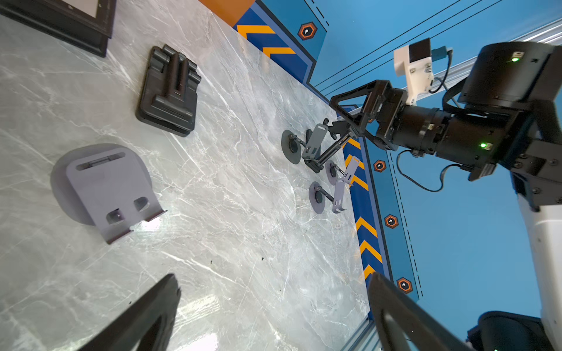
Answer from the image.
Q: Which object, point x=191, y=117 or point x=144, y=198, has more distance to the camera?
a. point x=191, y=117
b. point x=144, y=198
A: a
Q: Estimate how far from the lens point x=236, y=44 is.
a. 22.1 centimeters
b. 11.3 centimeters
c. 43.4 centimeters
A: c
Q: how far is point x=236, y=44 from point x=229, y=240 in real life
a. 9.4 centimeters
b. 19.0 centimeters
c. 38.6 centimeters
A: c
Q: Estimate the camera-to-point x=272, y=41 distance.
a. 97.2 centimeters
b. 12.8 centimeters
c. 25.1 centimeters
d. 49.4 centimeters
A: d
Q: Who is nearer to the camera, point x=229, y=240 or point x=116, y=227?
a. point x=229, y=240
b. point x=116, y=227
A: b
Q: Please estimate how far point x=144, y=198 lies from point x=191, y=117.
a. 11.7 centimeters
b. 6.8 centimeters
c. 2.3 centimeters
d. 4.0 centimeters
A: a
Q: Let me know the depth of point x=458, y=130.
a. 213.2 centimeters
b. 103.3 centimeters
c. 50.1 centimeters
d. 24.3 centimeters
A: d
